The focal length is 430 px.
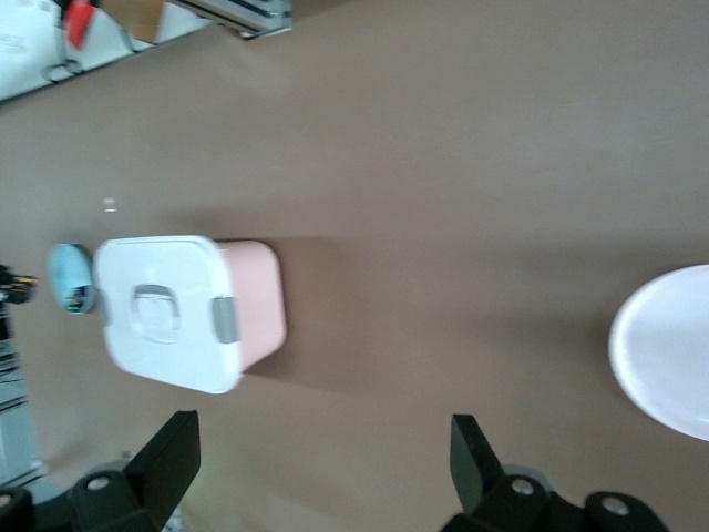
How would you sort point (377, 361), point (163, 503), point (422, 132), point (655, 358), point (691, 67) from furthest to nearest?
1. point (377, 361)
2. point (422, 132)
3. point (655, 358)
4. point (691, 67)
5. point (163, 503)

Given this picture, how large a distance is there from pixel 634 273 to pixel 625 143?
0.138 metres

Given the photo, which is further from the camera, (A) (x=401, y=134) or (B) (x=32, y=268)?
(B) (x=32, y=268)

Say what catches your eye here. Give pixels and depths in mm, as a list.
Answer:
- white lidded box [167,310]: 661 mm

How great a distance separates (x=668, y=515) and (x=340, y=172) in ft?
1.915

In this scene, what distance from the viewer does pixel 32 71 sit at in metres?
1.050

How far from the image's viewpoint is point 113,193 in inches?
37.41

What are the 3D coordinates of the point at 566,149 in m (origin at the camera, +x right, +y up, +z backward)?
(0.232, 0.132, -0.473)

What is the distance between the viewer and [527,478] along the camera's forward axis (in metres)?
0.108

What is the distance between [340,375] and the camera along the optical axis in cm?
69.6

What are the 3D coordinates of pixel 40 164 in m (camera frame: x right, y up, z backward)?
(-0.824, 0.268, -1.104)

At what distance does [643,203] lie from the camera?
444 millimetres

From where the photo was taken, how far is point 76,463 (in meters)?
1.306

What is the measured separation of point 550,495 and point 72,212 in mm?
1237

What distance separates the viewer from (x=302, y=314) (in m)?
0.718

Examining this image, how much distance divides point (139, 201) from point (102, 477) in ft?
2.972

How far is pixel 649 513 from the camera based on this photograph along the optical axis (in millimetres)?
95

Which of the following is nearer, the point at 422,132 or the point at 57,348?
the point at 422,132
